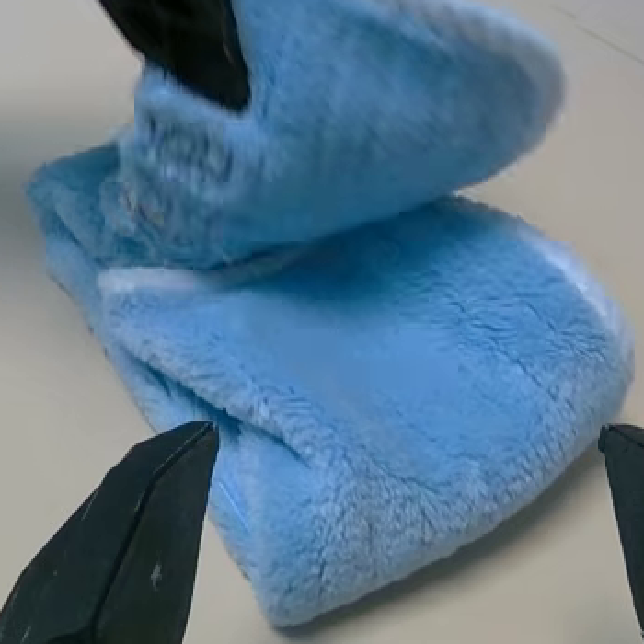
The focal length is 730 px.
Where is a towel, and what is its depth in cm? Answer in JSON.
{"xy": [400, 374], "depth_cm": 19.3}
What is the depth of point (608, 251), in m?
0.279
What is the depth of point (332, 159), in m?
0.186
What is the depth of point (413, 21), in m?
0.164
